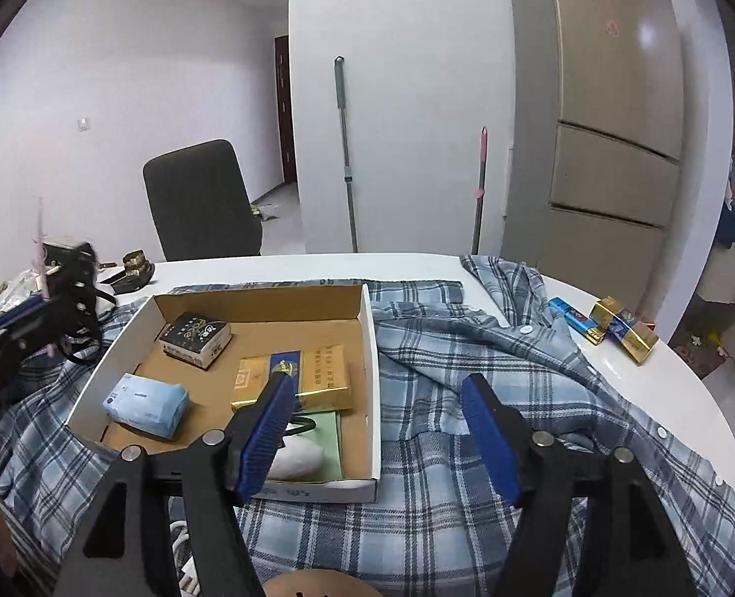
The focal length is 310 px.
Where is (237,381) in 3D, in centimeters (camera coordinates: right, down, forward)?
(-9.8, 6.3, 21.0)

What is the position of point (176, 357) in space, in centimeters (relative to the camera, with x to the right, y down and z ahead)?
(-18.8, 5.8, 25.3)

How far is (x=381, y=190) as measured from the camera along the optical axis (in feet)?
4.232

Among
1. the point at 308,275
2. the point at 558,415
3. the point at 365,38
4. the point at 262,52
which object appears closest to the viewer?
the point at 558,415

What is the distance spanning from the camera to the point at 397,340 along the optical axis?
10.46 inches

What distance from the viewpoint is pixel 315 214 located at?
139.9 centimetres

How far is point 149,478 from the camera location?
2.16 inches

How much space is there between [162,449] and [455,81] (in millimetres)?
1374

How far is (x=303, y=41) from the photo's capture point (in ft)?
3.083

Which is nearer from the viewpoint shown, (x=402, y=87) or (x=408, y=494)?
(x=408, y=494)

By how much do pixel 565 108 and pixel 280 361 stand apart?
0.895 m

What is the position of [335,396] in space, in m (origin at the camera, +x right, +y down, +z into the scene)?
(-0.022, 0.066, 0.199)

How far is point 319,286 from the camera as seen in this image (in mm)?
280

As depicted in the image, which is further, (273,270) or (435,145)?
(435,145)

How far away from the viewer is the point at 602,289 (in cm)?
83.8

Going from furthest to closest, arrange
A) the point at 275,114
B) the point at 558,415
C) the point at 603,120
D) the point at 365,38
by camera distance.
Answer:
the point at 275,114 → the point at 365,38 → the point at 603,120 → the point at 558,415

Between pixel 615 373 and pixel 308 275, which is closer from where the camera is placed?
pixel 615 373

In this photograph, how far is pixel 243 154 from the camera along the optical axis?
284.4 cm

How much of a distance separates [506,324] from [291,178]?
165.28 inches

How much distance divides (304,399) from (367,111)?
4.086 ft

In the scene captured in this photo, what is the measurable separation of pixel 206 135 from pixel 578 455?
3012mm

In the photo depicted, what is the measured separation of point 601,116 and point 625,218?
0.338 meters

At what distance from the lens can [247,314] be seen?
0.293 metres
